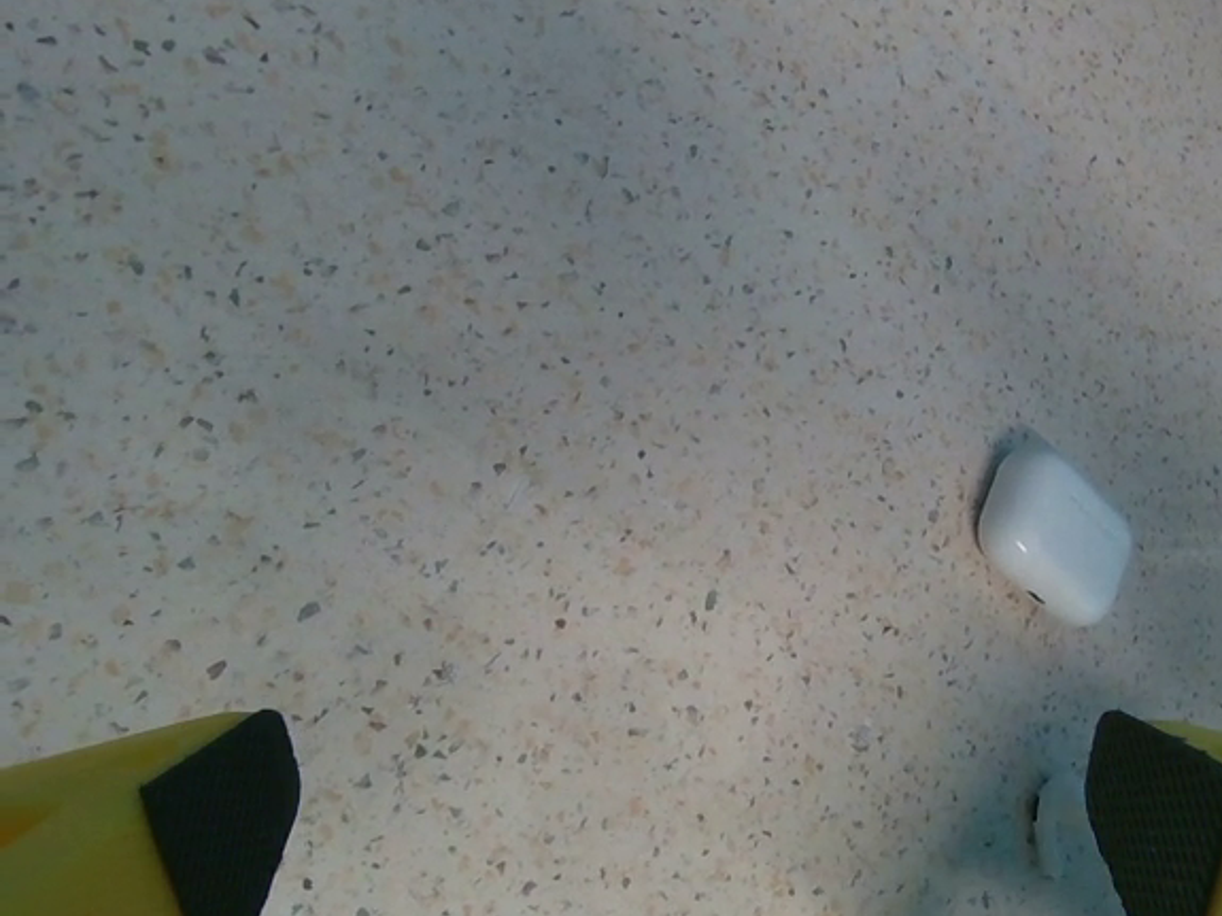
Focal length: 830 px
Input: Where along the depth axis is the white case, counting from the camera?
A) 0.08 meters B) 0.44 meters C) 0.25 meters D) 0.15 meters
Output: C
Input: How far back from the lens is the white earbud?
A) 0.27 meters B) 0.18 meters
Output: A
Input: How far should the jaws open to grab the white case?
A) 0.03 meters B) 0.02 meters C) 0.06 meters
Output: C
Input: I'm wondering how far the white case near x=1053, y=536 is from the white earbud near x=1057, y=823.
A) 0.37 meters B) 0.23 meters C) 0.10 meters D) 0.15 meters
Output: C
